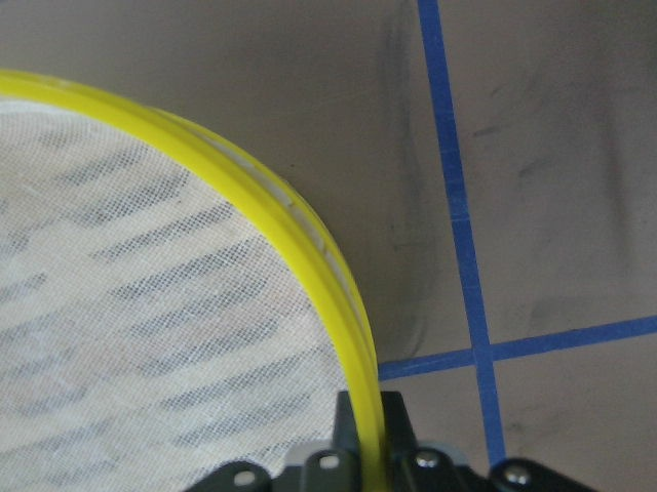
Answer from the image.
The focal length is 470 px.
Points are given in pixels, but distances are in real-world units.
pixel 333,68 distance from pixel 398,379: 17.2cm
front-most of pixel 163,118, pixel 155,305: pixel 163,118
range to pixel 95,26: 24.1cm
